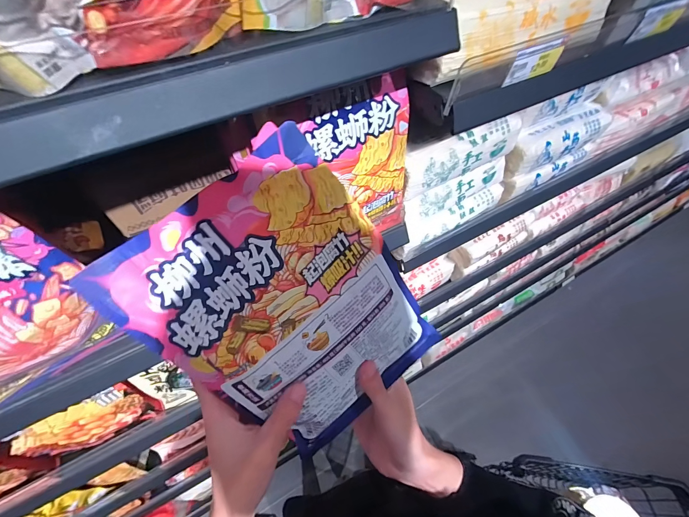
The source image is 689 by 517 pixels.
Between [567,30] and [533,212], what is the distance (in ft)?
1.878

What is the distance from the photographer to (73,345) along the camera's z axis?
0.341 m

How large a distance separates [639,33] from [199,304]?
594mm

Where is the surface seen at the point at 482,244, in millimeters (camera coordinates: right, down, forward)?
(347, -35, 783)

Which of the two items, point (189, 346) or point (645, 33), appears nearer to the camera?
point (189, 346)

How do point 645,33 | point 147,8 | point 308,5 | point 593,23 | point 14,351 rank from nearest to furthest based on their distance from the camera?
point 147,8 < point 308,5 < point 14,351 < point 593,23 < point 645,33

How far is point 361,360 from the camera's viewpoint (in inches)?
11.15

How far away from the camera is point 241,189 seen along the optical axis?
223mm

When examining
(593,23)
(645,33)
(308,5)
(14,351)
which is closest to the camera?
(308,5)

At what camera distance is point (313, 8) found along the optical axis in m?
0.217

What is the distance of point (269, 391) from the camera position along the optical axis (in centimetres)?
25.4

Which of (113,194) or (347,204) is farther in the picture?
(113,194)

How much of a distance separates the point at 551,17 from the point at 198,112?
36.3 cm

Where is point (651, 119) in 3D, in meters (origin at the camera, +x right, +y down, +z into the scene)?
(0.660, -0.299, 0.671)

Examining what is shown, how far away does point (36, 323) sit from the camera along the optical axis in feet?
0.932

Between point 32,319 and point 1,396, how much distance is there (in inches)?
5.77

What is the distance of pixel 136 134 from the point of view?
0.651 ft

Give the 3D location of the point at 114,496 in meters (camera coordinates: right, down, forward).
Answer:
(-0.528, 0.546, 0.716)

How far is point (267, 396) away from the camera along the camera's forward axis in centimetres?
25.6

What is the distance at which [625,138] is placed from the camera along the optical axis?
2.112 feet

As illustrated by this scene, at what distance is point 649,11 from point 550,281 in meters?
1.466

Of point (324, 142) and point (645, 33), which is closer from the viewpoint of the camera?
point (324, 142)

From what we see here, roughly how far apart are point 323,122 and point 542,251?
1.076 m
